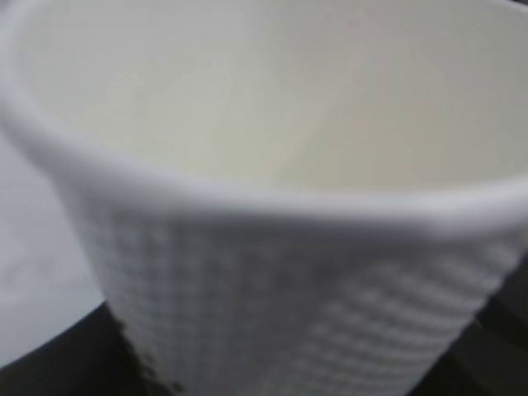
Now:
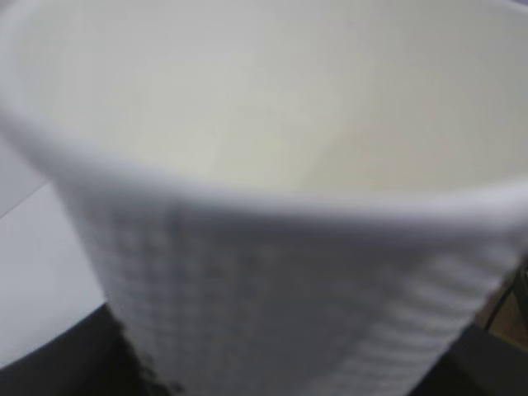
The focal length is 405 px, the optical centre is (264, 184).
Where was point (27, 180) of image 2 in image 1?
out of view
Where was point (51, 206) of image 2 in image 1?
out of view
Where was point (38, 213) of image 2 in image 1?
out of view
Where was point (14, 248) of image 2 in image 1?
out of view
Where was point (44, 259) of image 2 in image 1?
out of view
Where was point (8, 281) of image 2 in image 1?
out of view
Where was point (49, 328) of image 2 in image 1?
out of view
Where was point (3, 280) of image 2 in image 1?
out of view
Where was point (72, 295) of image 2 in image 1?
out of view
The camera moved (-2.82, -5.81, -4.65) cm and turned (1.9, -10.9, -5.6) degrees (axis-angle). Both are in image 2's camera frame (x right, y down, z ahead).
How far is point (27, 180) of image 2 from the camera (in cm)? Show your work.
Same point in image 1: out of view, so can't triangulate
Depth by eye ≈ 65.5 cm
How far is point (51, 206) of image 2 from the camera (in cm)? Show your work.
Same point in image 1: out of view, so can't triangulate
Depth by eye ≈ 60.9 cm
